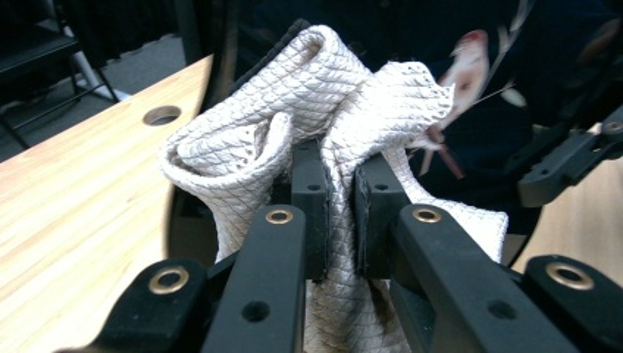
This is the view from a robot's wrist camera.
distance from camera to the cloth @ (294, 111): 10 centimeters
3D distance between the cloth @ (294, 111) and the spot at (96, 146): 37 centimeters
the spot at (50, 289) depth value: 25 centimeters
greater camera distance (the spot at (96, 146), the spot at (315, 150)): The spot at (96, 146)
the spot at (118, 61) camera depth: 200 centimeters
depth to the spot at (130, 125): 41 centimeters
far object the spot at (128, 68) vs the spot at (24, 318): The spot at (128, 68)
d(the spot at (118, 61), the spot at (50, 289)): 219 centimeters
